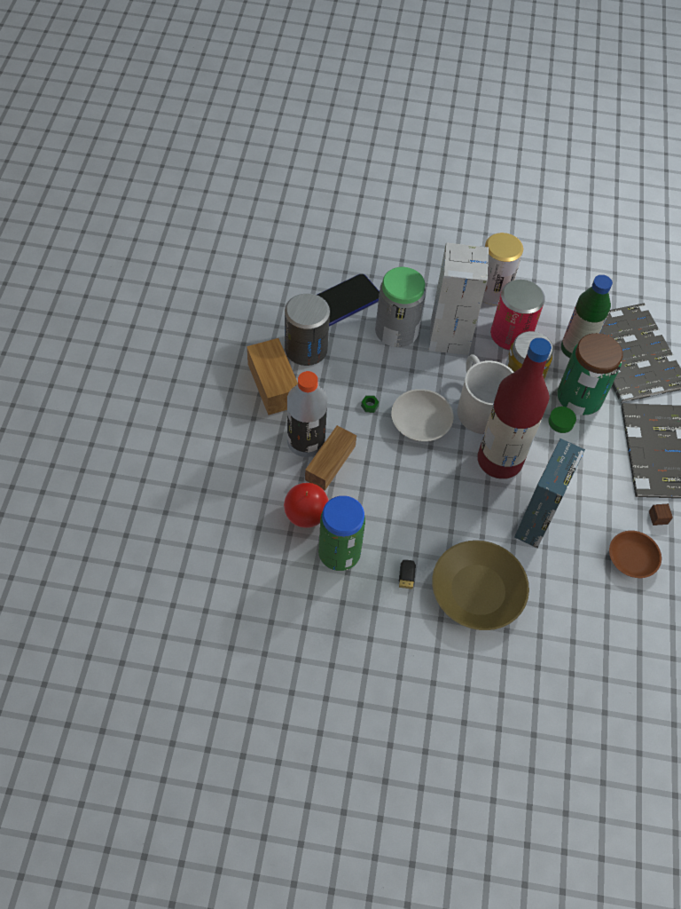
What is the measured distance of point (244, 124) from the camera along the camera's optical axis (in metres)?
1.999

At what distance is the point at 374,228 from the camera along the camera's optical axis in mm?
1868

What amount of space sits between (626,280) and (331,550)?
0.809 m

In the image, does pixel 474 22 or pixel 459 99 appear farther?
pixel 474 22

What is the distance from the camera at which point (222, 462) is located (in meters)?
1.590

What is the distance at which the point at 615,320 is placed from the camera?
5.783ft

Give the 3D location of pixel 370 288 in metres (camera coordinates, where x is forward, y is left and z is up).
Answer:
(1.780, -0.053, 0.297)

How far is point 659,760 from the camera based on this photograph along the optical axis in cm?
137.4

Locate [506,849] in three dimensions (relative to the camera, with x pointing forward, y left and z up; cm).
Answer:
(130.4, -21.9, -51.9)

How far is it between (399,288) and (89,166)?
714 mm

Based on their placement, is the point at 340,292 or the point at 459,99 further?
the point at 459,99

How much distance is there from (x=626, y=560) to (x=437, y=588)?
30.4cm

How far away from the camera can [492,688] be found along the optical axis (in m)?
1.416

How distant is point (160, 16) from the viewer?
216.5 cm

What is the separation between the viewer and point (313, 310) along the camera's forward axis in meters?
1.618

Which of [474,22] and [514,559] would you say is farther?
[474,22]

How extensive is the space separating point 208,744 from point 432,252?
0.978m
